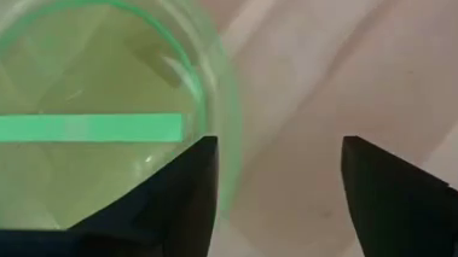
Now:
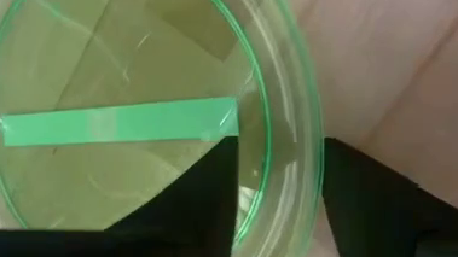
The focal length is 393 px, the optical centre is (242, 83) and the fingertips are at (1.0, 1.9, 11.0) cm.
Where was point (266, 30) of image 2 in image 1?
[209, 68]
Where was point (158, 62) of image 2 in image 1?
[127, 87]
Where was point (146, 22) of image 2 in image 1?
[121, 54]
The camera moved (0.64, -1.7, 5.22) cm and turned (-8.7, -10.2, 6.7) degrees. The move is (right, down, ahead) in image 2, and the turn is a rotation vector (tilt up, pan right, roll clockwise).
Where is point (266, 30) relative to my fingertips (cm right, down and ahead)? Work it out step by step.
In image 1: (209, 68)
Lens distortion: small
Corrected for the turn = (209, 68) rotated by (8.7, 10.2, -6.7) degrees = (274, 7)
Parallax in y = 7 - 30 = -23 px
Pixels from centre = 7 - 83 = -76 px
Depth = (focal length · move down - pixels from centre · move ahead) / parallax = (393 · (-1.7) - (-76) · 5.22) / (-23) = (-668.1 - (-396.72)) / (-23) = -271.38 / (-23) = 11.8 cm
Right of the camera = (x - centre x) · depth / focal length = (266 - 242) · 11.8 / 393 = 0.7 cm
Down from the camera = (y - centre y) · depth / focal length = (30 - 83) · 11.8 / 393 = -1.6 cm
Offset = (right, down, depth) - fingertips = (0.7, -1.6, 11.8) - (1.0, 1.9, 11.0) = (-0.3, -3.5, 0.8) cm
Would closing now pinch that exact spot? no
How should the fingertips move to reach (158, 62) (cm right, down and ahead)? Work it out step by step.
In image 1: (127, 87)
Lens distortion: small
Corrected for the turn = (127, 87) rotated by (8.7, 10.2, -6.7) degrees = (197, 37)
Parallax in x = 197 - 158 = 39 px
Pixels from centre = 197 - 242 = -45 px
Depth = (focal length · move right - pixels from centre · move ahead) / parallax = (393 · 0.64 - (-45) · 5.22) / 39 = (251.52 - (-234.9)) / 39 = 486.42 / 39 = 12.5 cm
Right of the camera = (x - centre x) · depth / focal length = (158 - 242) · 12.5 / 393 = -2.7 cm
Down from the camera = (y - centre y) · depth / focal length = (62 - 83) · 12.5 / 393 = -0.7 cm
Offset = (right, down, depth) - fingertips = (-2.7, -0.7, 12.5) - (1.0, 1.9, 11.0) = (-3.7, -2.6, 1.5) cm
Would closing now pinch that exact spot? no
